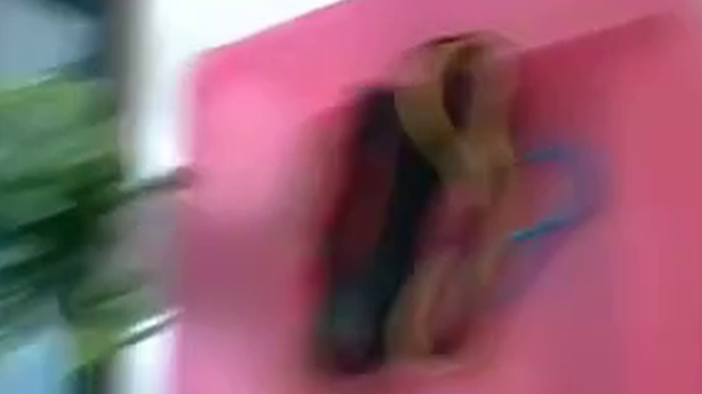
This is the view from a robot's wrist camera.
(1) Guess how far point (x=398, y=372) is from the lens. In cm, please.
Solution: 37
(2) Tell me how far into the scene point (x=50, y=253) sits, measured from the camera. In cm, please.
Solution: 41
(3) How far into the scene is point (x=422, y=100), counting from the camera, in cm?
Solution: 36
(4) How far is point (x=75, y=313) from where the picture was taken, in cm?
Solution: 41
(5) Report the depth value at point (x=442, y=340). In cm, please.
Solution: 35
